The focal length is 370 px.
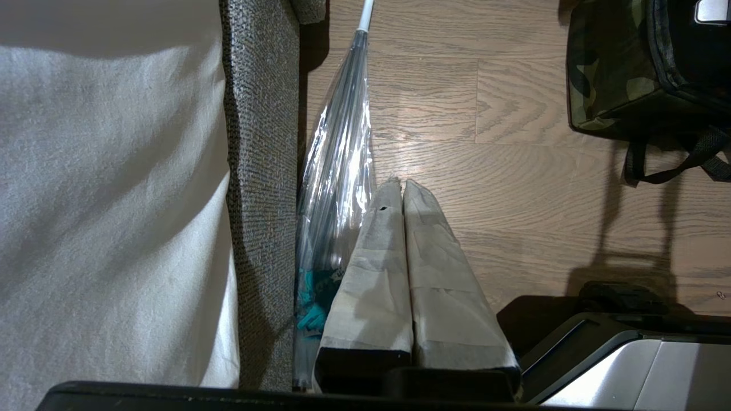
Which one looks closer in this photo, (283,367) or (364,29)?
(283,367)

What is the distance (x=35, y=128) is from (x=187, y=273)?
0.103 m

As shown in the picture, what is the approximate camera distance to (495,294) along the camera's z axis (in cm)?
57.5

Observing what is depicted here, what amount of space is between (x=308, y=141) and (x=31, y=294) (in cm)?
45.8

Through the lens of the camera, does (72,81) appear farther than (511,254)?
No

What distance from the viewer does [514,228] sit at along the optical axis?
0.570m

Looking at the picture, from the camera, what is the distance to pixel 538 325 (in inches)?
22.69

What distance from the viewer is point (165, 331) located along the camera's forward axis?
0.183 meters

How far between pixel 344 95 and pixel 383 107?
63 millimetres

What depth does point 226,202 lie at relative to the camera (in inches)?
9.89

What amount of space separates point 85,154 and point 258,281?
18.9 centimetres

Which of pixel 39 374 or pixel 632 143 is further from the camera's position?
pixel 632 143

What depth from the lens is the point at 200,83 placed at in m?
0.203

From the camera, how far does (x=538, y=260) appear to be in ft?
1.875

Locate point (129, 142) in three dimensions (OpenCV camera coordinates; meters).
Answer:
(-0.096, -0.028, 0.153)

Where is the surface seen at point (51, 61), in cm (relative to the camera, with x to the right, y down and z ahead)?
(-10.2, -4.9, 12.1)

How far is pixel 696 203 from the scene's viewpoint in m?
0.567

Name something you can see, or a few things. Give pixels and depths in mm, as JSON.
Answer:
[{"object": "bag", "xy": [605, 80], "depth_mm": 487}]
